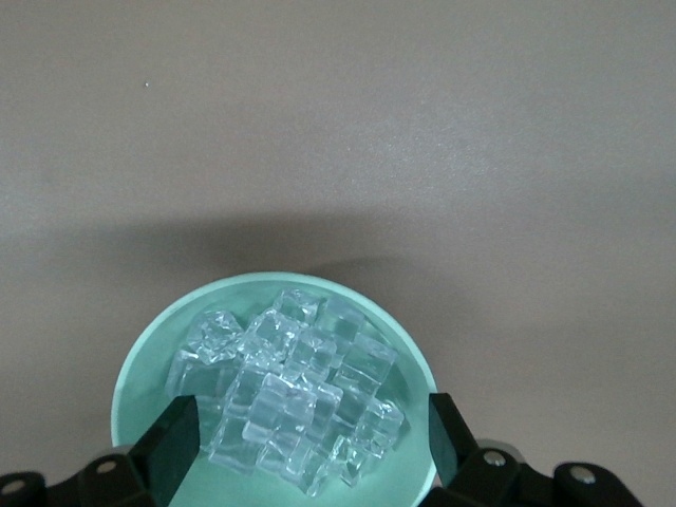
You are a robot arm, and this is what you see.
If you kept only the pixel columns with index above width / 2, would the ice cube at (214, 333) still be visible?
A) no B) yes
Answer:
A
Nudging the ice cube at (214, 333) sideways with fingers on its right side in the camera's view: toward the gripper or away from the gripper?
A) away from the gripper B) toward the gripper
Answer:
A
